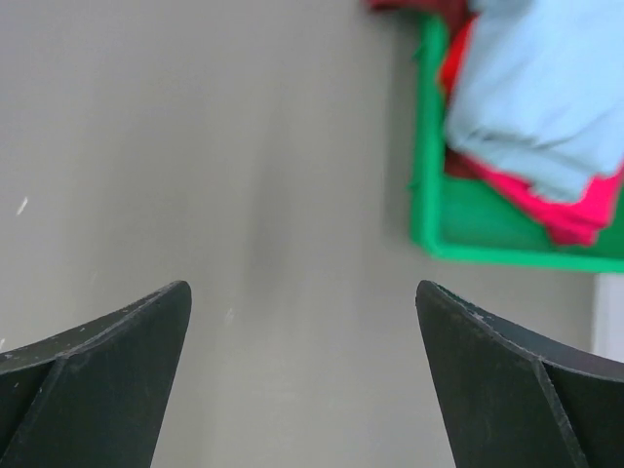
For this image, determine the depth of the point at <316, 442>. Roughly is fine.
Along the camera's viewing axis, the point at <316, 442> is 314 millimeters out.
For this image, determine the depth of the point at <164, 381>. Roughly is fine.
Along the camera's viewing axis, the point at <164, 381> is 123 millimeters out.
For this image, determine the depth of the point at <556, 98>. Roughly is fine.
Along the camera's viewing axis, the point at <556, 98> is 245 millimeters out.
